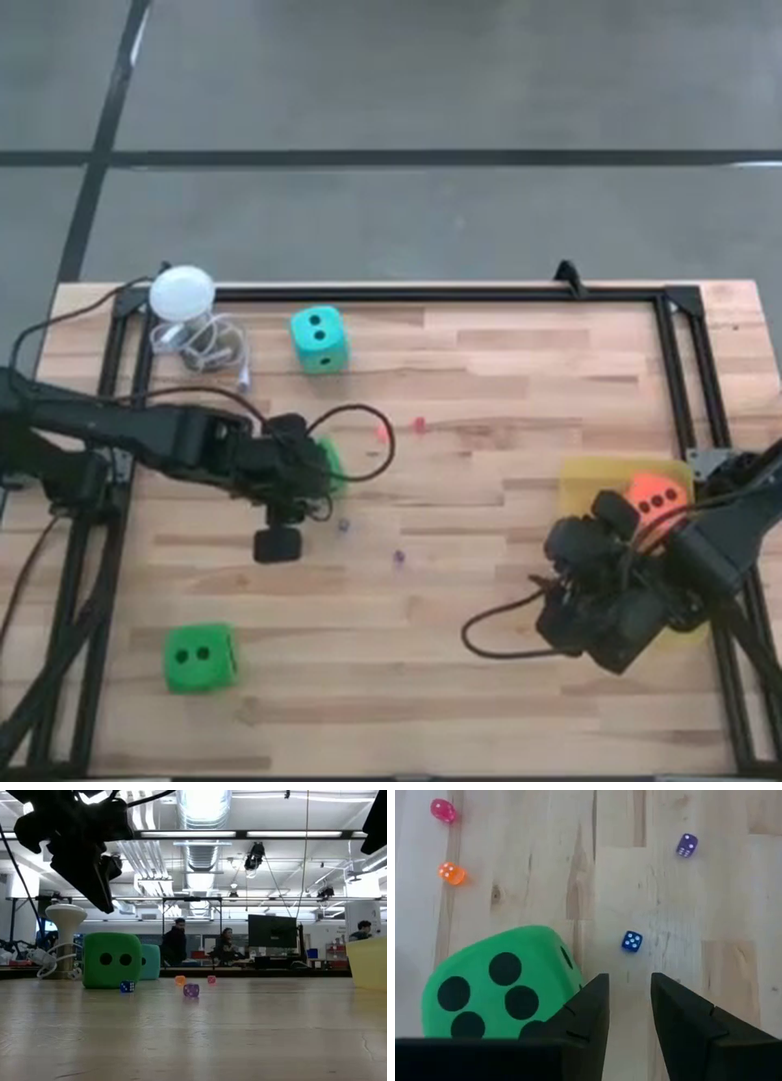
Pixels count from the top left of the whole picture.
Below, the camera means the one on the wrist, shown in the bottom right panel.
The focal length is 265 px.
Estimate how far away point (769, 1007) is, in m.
0.205
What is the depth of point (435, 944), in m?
0.220
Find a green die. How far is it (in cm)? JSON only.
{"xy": [500, 994], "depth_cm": 13.2}
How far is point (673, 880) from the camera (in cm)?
22.2
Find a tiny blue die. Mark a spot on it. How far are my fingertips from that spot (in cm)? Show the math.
Where the fingertips would meet: at (632, 982), depth ≈ 11.0 cm
Tiny blue die: at (631, 940), depth ≈ 20.6 cm
Ahead = object depth − fingertip depth = 20.6 − 11.0 = 9.6 cm
Right of the fingertips ≈ 0.8 cm
Down from the fingertips ≈ -1.6 cm
Total distance = √(ahead² + right² + down²) = √(9.6² + 0.8² + (-1.6)²) = 9.8 cm
